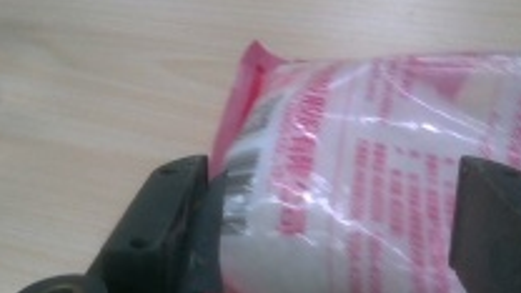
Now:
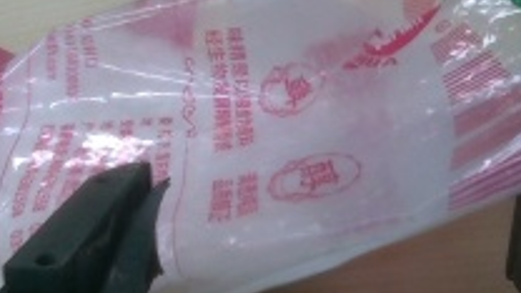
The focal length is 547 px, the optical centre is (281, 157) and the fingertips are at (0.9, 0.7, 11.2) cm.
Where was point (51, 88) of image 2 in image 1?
[366, 107]
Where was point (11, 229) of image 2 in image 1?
[349, 229]
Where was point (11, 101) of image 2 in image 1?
[331, 109]
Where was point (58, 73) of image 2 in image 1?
[375, 96]
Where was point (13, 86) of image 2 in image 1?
[335, 96]
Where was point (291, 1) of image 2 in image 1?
out of view
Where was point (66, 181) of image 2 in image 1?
[389, 198]
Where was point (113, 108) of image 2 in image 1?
[418, 140]
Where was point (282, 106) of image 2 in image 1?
out of view
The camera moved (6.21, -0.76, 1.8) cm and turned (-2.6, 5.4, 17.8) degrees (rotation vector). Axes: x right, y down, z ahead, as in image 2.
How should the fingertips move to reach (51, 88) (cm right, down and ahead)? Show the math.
Match in image 1: (366, 107)
Lens distortion: small
With the camera's turn undone = (366, 107) rotated by (2.6, -5.4, -17.8) degrees = (292, 67)
Parallax in x = 292 - 51 = 241 px
Pixels from centre = 292 - 281 = 11 px
Depth = (focal length · move right - pixels from centre · move ahead) / parallax = (547 · 6.21 - 11 · 1.8) / 241 = (3396.87 - 19.8) / 241 = 3377.07 / 241 = 14.0 cm
Right of the camera = (x - centre x) · depth / focal length = (51 - 281) · 14.0 / 547 = -5.9 cm
Down from the camera = (y - centre y) · depth / focal length = (88 - 157) · 14.0 / 547 = -1.8 cm
From the fingertips = (right, down, depth) - fingertips = (-5.9, -1.8, 14.0) - (0.9, 0.7, 11.2) = (-6.8, -2.5, 2.8) cm
If I closed now, would that point be between the fingertips? no
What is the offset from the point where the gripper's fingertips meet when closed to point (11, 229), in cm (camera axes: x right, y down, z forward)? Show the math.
Match in image 1: (349, 229)
Lens distortion: small
With the camera's turn undone = (349, 229) rotated by (2.6, -5.4, -17.8) degrees = (312, 188)
Parallax in x = 312 - 11 = 301 px
Pixels from centre = 312 - 281 = 31 px
Depth = (focal length · move right - pixels from centre · move ahead) / parallax = (547 · 6.21 - 31 · 1.8) / 301 = (3396.87 - 55.8) / 301 = 3341.07 / 301 = 11.1 cm
Right of the camera = (x - centre x) · depth / focal length = (11 - 281) · 11.1 / 547 = -5.5 cm
Down from the camera = (y - centre y) · depth / focal length = (229 - 157) · 11.1 / 547 = 1.5 cm
From the fingertips = (right, down, depth) - fingertips = (-5.5, 1.5, 11.1) - (0.9, 0.7, 11.2) = (-6.4, 0.8, -0.1) cm
If I closed now, would that point be between the fingertips? no
